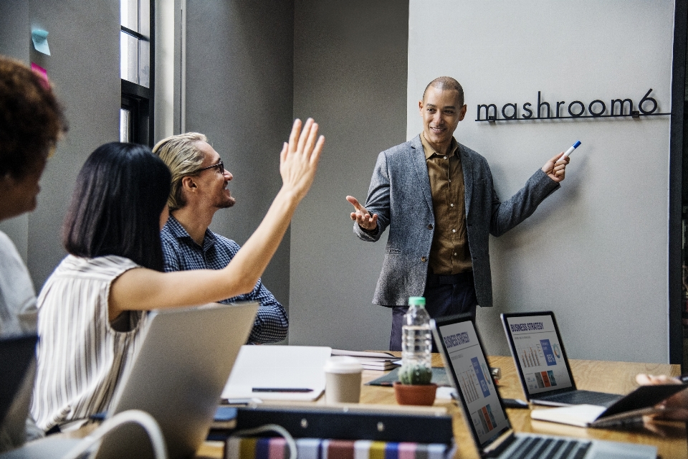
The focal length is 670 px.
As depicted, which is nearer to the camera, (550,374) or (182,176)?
(550,374)

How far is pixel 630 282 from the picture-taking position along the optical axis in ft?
9.78

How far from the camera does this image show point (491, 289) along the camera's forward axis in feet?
10.1

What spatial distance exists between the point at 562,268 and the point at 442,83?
3.28ft

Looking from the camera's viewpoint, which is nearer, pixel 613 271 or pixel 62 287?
pixel 62 287

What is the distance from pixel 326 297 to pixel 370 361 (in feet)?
12.2

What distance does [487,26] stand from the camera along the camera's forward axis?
10.4 ft

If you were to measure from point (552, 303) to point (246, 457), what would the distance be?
251 centimetres

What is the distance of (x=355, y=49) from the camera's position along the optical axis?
554cm

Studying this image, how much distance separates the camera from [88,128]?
3.06 metres

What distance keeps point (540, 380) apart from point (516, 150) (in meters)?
1.74

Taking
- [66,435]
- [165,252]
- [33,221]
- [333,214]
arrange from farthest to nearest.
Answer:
[333,214], [33,221], [165,252], [66,435]

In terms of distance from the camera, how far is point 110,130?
10.5ft

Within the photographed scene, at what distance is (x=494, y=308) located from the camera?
10.4 ft

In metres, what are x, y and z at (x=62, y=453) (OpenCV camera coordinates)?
(-0.39, 0.31, 0.94)

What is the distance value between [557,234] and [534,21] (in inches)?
39.0

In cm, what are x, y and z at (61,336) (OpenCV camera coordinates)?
(-58, 22, 137)

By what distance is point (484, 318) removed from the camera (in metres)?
3.19

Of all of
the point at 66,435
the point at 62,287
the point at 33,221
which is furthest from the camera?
the point at 33,221

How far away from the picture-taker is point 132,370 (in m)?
0.83

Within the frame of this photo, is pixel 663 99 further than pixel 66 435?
Yes

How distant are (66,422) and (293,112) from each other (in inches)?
179

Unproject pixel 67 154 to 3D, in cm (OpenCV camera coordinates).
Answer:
(-120, -32, 291)
